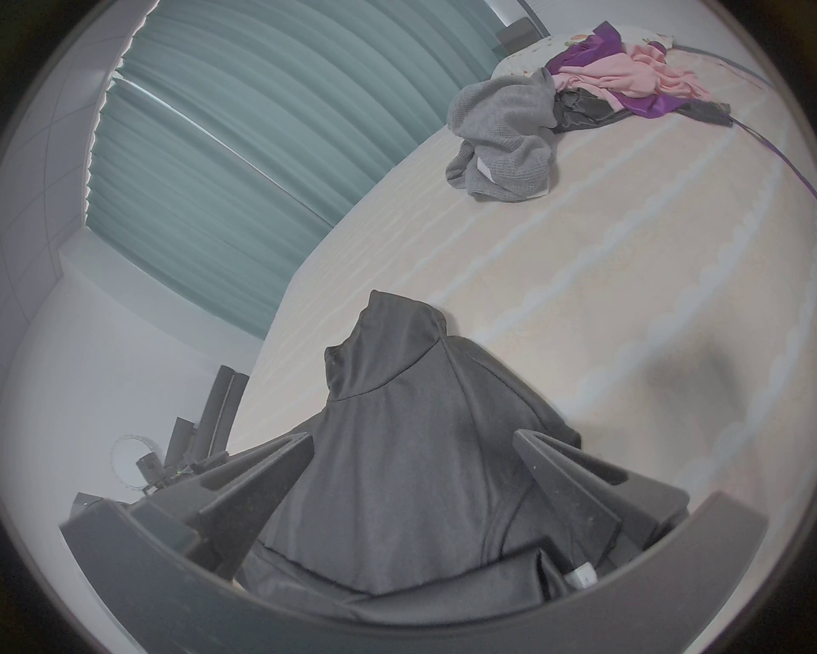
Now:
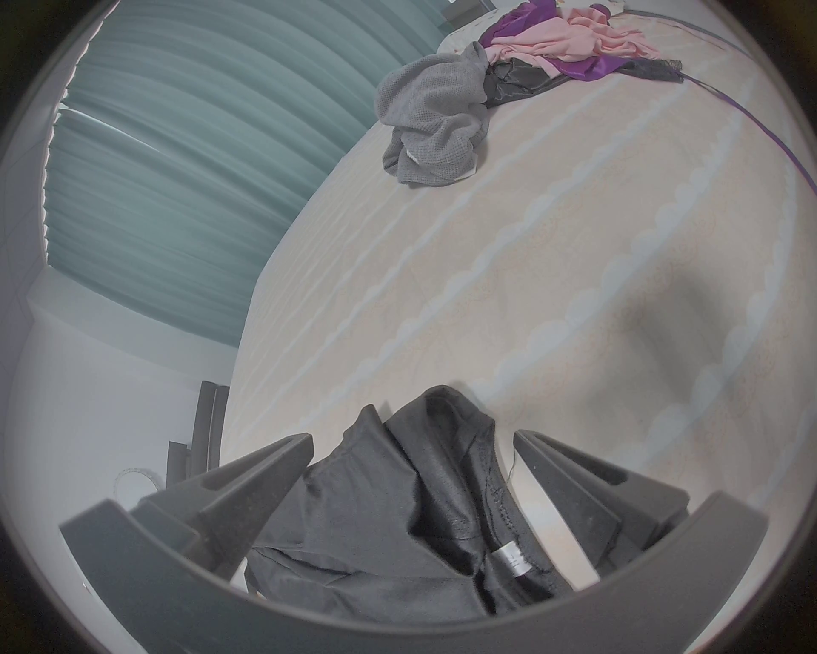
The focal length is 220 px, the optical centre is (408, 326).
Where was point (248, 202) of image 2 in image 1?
[294, 200]
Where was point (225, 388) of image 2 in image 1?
[243, 377]
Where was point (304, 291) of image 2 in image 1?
[350, 289]
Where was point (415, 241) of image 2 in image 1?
[487, 251]
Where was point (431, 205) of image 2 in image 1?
[502, 219]
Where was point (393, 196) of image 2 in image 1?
[457, 207]
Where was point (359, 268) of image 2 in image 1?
[419, 272]
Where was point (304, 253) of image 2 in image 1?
[351, 254]
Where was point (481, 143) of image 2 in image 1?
[552, 166]
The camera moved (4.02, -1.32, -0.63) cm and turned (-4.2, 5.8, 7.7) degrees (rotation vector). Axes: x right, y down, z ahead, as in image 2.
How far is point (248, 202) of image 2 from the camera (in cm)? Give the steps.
Same point in image 1: (294, 200)
Lens distortion: too large to triangulate
Depth ~ 113.4 cm
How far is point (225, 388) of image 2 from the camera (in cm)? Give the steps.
Same point in image 1: (243, 377)
Lens distortion: too large to triangulate
Depth ~ 178.1 cm
